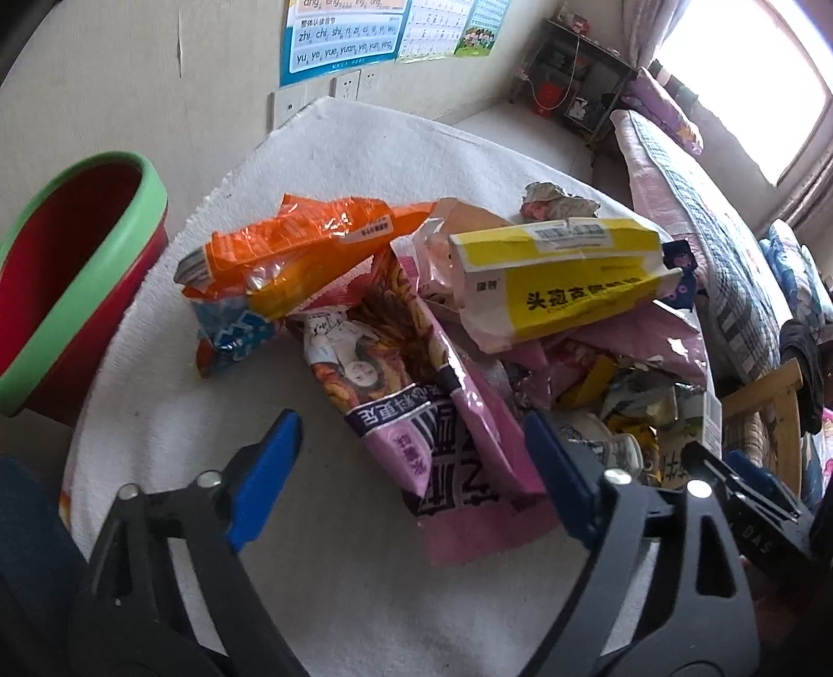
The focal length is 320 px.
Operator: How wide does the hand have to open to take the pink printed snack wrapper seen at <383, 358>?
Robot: approx. 44 millimeters
